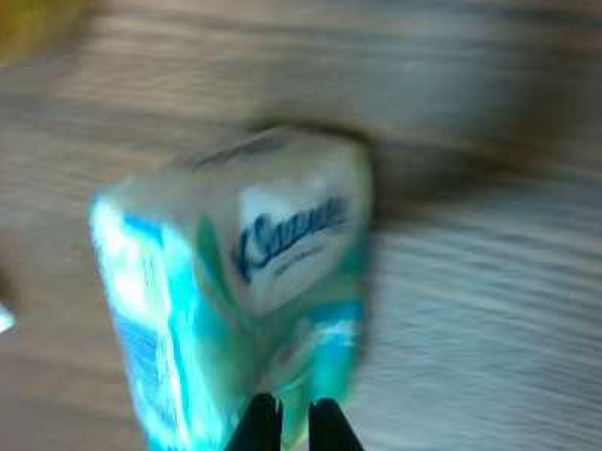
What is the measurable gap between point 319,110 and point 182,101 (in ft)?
0.12

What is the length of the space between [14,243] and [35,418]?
9.5 centimetres

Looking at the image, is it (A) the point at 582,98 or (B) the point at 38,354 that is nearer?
(A) the point at 582,98

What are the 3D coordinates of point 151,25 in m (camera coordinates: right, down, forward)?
(-0.035, -0.047, 0.119)

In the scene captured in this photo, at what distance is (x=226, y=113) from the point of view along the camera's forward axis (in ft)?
0.40

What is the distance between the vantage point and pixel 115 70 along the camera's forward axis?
0.13 metres

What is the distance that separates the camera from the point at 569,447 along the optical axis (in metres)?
0.13

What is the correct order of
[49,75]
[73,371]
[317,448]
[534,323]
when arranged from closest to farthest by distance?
1. [317,448]
2. [534,323]
3. [49,75]
4. [73,371]

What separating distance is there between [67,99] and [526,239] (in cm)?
12.3

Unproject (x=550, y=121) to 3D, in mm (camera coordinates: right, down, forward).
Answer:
(49, -21, 97)

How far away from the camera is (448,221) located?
4.44 inches

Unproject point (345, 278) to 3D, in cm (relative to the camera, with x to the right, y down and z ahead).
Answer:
(1.1, 1.3, 11.9)

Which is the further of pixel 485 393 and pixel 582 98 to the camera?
pixel 485 393

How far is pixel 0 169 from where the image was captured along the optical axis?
15.8 cm

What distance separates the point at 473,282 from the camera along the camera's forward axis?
117 mm

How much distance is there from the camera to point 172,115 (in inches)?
5.00

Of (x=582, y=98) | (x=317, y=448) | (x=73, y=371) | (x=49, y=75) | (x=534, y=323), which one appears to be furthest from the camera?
(x=73, y=371)

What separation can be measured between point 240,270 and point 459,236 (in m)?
0.05

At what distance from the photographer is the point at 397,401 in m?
0.14

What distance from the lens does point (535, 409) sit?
0.12m

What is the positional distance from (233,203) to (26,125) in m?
0.10

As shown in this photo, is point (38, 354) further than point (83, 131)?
Yes

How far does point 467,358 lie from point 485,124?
6.1 centimetres
